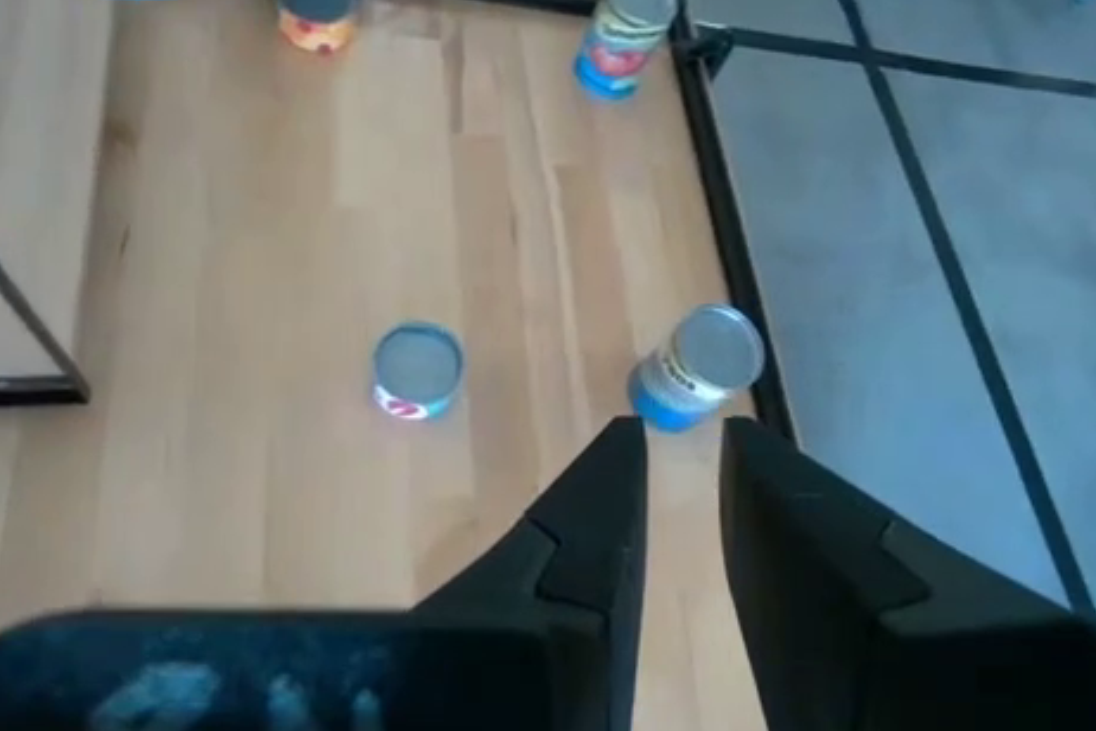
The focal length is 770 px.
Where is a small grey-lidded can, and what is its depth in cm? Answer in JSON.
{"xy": [418, 354], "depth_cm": 55.4}
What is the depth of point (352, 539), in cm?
51.1
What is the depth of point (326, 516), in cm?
51.2
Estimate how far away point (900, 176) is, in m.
2.17
